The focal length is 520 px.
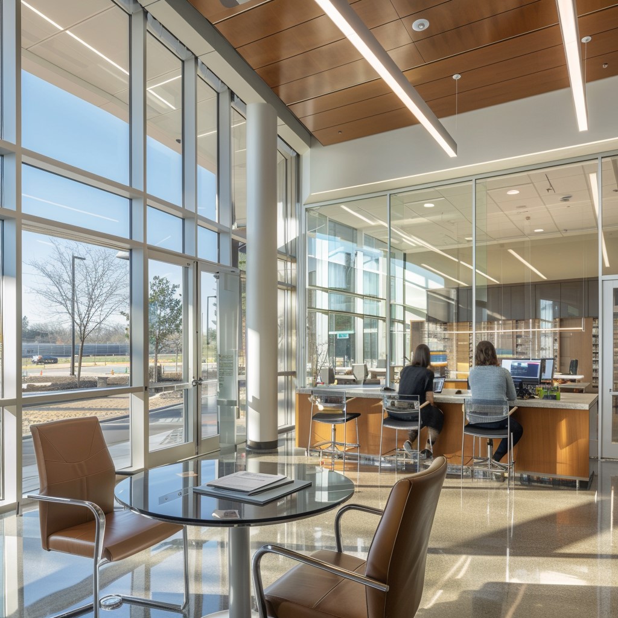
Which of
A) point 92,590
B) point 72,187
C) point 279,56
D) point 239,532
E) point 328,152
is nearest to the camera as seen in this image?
point 239,532

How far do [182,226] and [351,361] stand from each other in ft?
11.7

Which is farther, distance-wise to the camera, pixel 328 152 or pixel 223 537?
pixel 328 152

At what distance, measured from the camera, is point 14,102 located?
4367 mm

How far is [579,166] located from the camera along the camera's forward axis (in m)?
6.94

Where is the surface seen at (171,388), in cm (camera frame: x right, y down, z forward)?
(-165, 96, 627)

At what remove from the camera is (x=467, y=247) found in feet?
25.0

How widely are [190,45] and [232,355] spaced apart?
3.84m

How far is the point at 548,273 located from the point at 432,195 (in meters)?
2.03

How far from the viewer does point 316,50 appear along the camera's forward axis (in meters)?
5.93

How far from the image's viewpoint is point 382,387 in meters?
6.82

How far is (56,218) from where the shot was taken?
15.9 ft

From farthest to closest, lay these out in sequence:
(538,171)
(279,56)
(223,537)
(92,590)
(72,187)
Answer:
(538,171) > (279,56) > (72,187) > (223,537) > (92,590)

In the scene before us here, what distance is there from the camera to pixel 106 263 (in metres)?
5.43

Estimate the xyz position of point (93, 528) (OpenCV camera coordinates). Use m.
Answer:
(-1.06, 1.08, 2.56)

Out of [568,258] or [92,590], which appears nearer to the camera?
[92,590]

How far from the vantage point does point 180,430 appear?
647 cm

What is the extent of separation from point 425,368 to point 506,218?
2915mm

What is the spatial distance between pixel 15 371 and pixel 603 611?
441cm

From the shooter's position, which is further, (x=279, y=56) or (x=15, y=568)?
(x=279, y=56)

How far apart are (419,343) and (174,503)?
6287mm

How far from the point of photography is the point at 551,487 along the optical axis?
5.19 metres

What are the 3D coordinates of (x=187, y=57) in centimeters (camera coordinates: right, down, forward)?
(-153, -316, 657)
